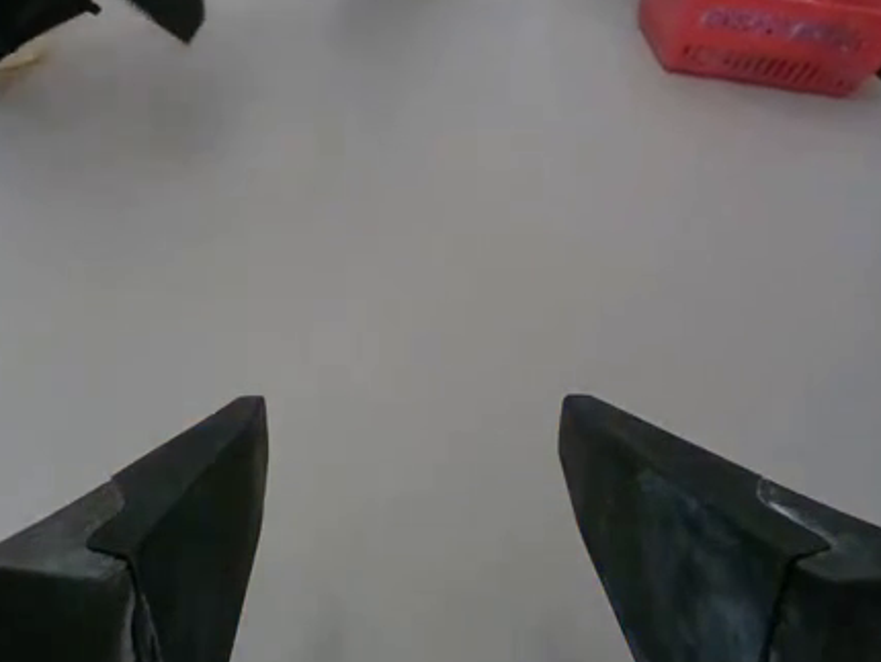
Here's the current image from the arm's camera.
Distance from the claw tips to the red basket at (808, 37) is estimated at 43.3 cm.
